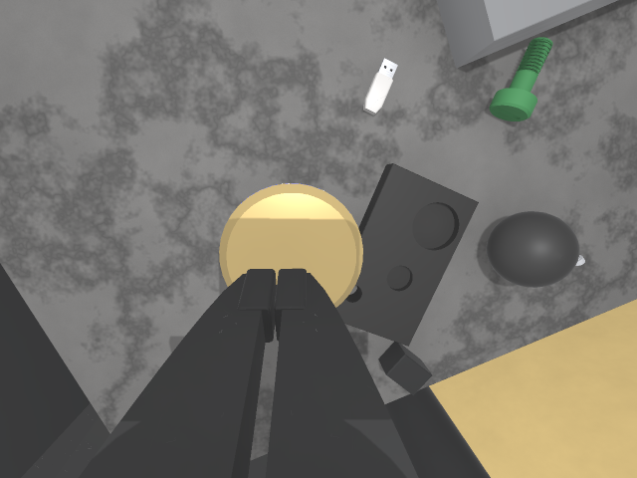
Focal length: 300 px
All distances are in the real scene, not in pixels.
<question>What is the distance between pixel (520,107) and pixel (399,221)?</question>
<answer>Around 0.120 metres.</answer>
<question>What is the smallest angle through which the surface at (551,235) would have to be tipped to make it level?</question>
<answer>Around 34 deg.</answer>
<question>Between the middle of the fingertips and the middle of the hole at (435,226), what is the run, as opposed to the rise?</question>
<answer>Around 0.121 metres.</answer>
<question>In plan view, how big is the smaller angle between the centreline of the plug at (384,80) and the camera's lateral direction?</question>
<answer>Around 67 deg.</answer>
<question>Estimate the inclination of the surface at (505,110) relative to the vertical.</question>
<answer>Around 0 deg.</answer>
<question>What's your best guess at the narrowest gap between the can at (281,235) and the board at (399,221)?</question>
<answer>Around 0.021 metres.</answer>
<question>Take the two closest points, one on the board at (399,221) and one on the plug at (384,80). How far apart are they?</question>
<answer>Around 0.040 metres.</answer>
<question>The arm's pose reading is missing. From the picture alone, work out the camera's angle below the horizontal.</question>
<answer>Around 79 deg.</answer>
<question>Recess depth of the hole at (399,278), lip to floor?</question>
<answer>Around 0.006 metres.</answer>
